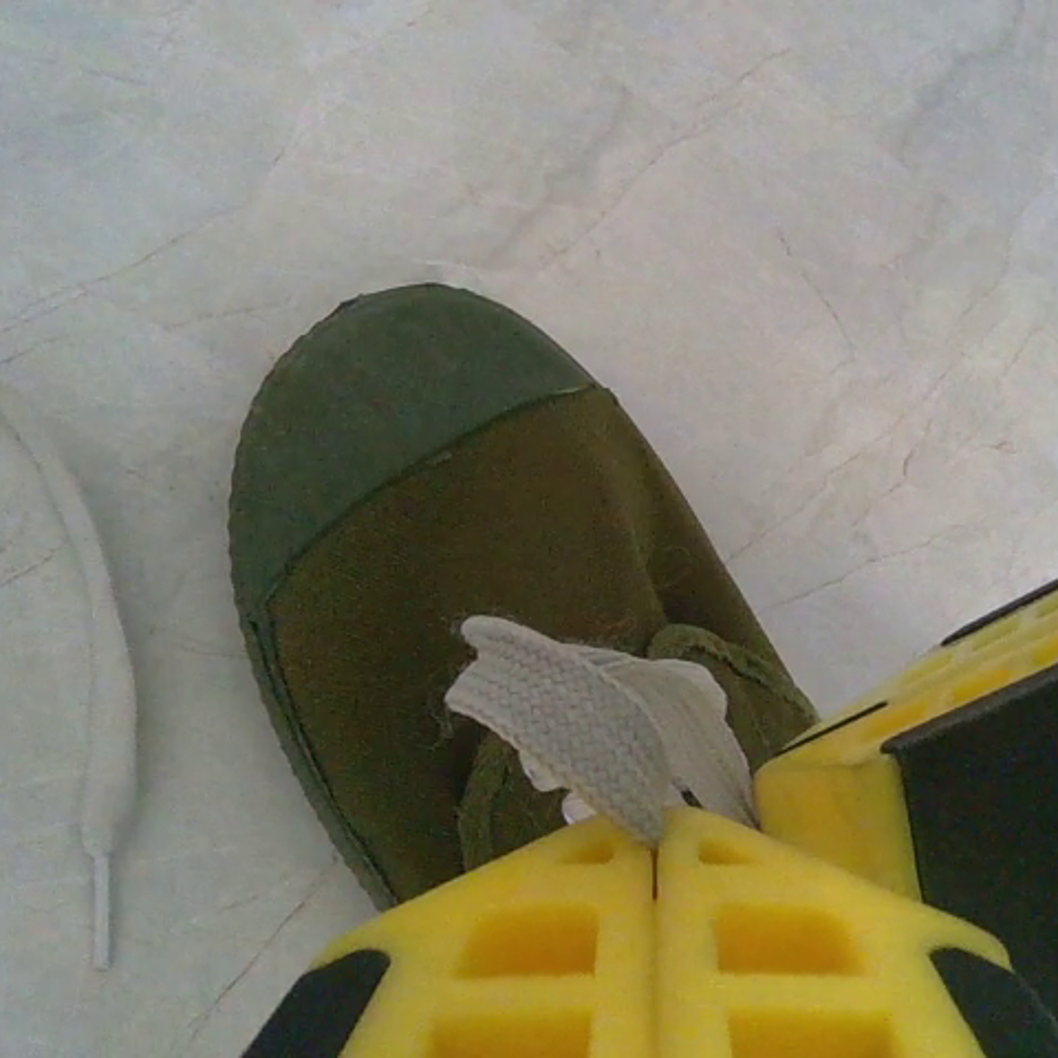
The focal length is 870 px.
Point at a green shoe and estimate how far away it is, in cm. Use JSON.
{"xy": [435, 472], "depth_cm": 16.9}
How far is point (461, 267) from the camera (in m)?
0.229
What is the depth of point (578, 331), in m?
0.241
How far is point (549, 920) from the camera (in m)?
0.072
